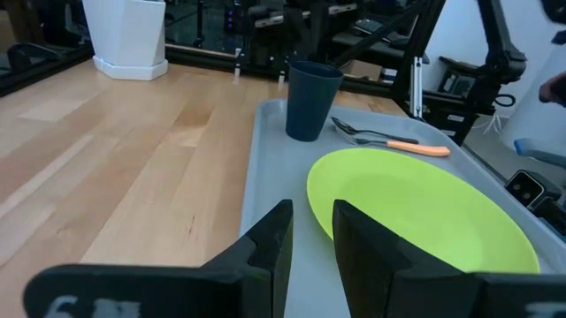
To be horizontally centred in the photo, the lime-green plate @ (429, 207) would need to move left.
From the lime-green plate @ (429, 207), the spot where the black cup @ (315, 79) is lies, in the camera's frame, 0.142 metres to the left, 0.175 metres up and 0.039 metres forward.
